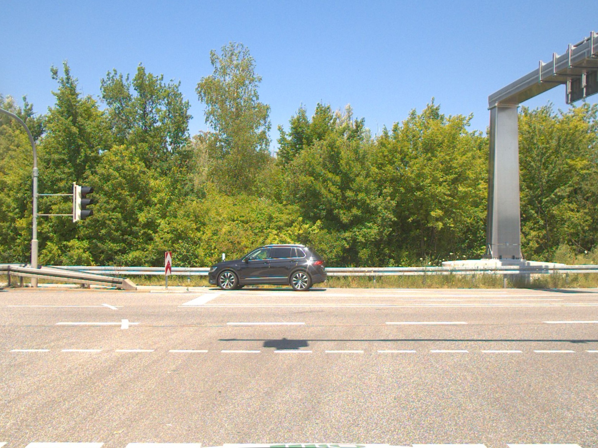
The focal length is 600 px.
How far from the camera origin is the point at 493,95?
89.0ft

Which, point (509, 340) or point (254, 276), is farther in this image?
point (254, 276)

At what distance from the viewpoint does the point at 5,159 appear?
1298 inches

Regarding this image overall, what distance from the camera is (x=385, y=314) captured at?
41.3 feet

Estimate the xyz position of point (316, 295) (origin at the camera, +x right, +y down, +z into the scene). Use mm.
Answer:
(538, 2102, 18565)

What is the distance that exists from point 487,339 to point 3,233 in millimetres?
27385

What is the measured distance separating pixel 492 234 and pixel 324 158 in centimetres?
807

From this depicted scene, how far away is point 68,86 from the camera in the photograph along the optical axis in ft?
98.7

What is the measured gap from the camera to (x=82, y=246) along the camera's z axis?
94.6 feet

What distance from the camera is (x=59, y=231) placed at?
29544 millimetres

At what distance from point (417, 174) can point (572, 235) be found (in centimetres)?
990

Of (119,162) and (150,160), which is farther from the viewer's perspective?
(150,160)

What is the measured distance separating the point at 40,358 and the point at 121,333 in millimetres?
2303

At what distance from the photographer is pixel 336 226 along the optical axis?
27.4 meters

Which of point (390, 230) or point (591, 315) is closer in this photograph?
point (591, 315)

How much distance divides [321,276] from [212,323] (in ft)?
36.8

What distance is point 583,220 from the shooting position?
3616 centimetres

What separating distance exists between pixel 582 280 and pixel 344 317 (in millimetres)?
16933

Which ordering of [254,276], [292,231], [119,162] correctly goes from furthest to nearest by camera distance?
[119,162] → [292,231] → [254,276]

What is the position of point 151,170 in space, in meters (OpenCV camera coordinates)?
(-7.98, -2.79, 32.46)

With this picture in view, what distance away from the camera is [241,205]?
3409cm

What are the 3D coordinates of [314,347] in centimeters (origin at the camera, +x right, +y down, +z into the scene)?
(21, 164, 837)

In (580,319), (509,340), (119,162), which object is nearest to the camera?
(509,340)
